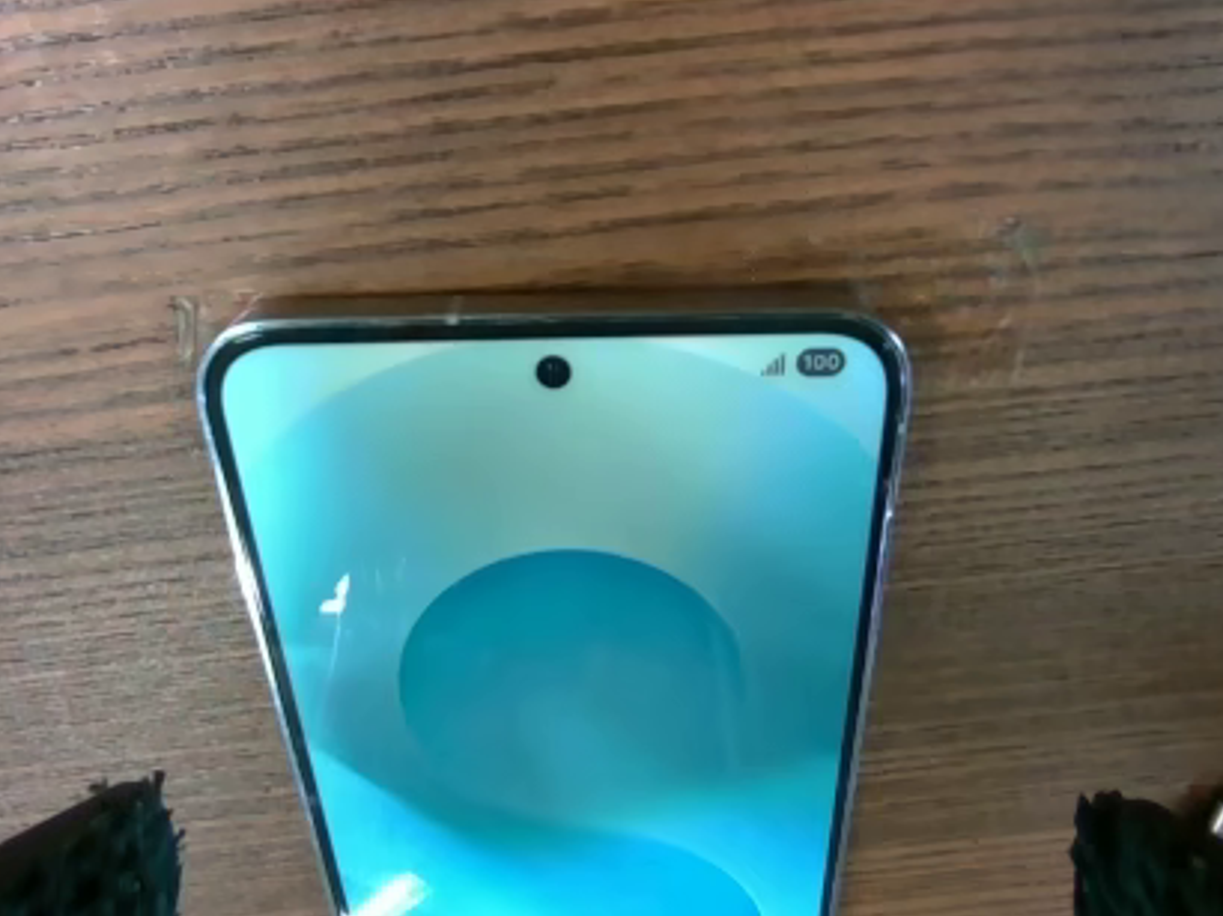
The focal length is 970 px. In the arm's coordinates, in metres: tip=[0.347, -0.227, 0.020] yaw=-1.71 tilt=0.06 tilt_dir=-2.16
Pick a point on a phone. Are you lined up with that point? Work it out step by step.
Phone: pixel (562, 499)
Where the gripper would land: (628, 691)
Offset right in the picture ≈ -0.007 m
Offset up in the picture ≈ 0.026 m
Picture right, in the arm's axes = (cos(yaw), sin(yaw)) = (cos(-1.71), sin(-1.71)) = (-0.139, -0.990)
Picture up, in the arm's axes = (-sin(yaw), cos(yaw)) = (0.990, -0.139)
Move = offset right × picture right + offset up × picture up = -0.007 × (-0.139, -0.990) + 0.026 × (0.990, -0.139) = (0.027, 0.003) m
New position = tip + move = (0.347, -0.227) + (0.027, 0.003) = (0.374, -0.224) m
Length of the move = √(0.027² + 0.003²) = 0.027 m
Lined up (within 0.02 m)? 0.027 ≥ 0.02, so no
